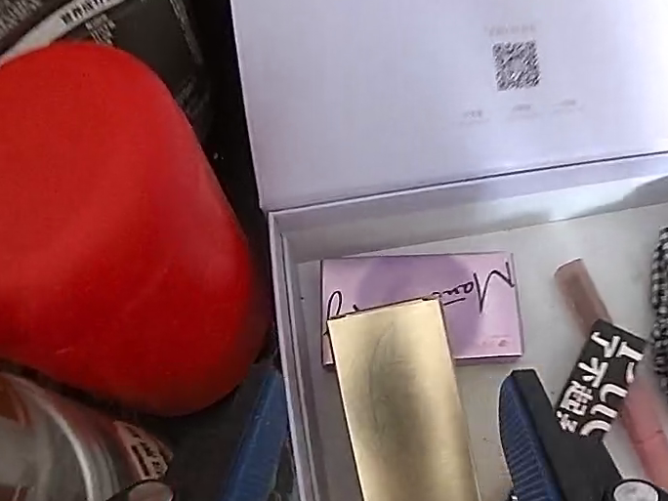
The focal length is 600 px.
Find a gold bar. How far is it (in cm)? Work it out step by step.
Location: (407, 422)
Edges: (351, 445), (466, 421)
Size in the image = sqrt((466 - 351)^2 + (445 - 421)^2) = 117 px
True size ≈ 4.4 cm
Distance from the camera = focal length * true size / size in the image = 600 * 4.4 / 117 = 22.6 cm
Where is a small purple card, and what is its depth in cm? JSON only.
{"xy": [478, 295], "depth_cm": 26.8}
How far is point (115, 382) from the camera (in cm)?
18.5
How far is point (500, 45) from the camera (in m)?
0.237
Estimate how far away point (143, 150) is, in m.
0.153
